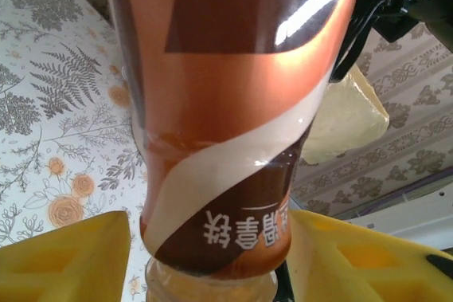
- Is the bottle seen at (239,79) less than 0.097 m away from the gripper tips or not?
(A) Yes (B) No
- A
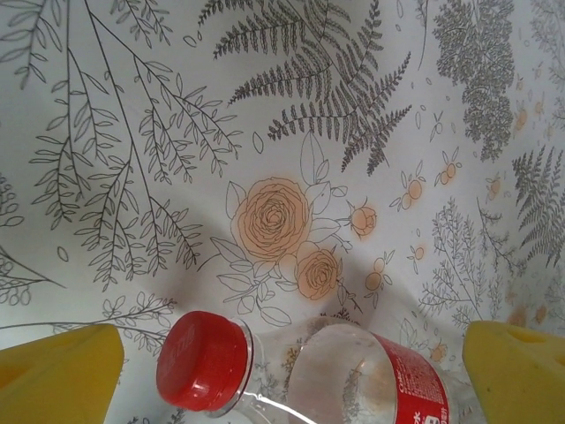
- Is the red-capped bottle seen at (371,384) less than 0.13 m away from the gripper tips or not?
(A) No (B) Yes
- B
